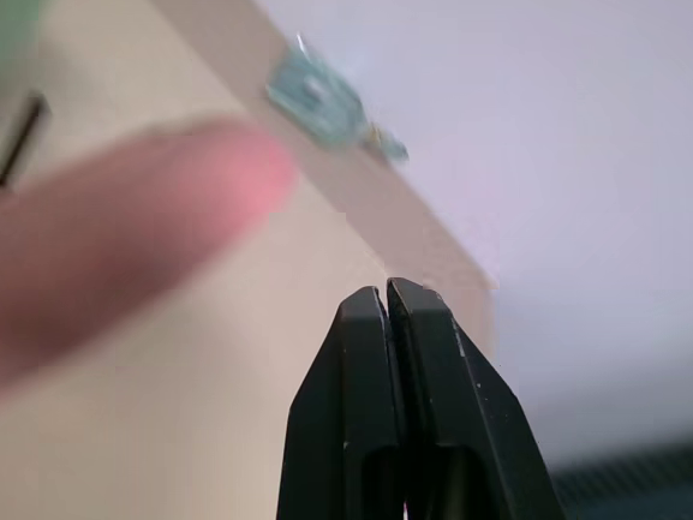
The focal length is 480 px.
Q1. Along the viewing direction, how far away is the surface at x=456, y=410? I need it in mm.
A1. 61 millimetres

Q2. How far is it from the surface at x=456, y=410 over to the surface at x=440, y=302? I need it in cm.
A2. 2.3 centimetres

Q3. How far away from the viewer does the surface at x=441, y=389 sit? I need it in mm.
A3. 63 millimetres

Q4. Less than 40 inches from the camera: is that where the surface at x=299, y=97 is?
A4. yep

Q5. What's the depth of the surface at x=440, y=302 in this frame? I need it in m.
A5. 0.081 metres

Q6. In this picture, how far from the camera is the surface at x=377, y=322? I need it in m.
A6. 0.076 metres

